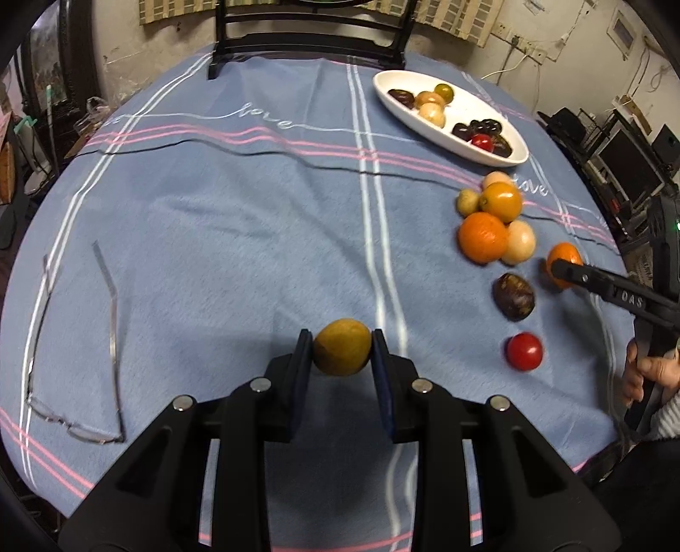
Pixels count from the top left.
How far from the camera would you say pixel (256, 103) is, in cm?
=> 26.8 cm or so.
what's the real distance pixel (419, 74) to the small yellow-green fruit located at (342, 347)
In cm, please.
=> Approximately 47.7 cm.
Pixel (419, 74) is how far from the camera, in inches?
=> Close to 14.0 in.
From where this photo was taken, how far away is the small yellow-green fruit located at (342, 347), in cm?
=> Close to 10.8 cm.
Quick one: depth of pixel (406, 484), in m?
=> I'd say 0.114 m.
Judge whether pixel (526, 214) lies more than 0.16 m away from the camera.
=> yes
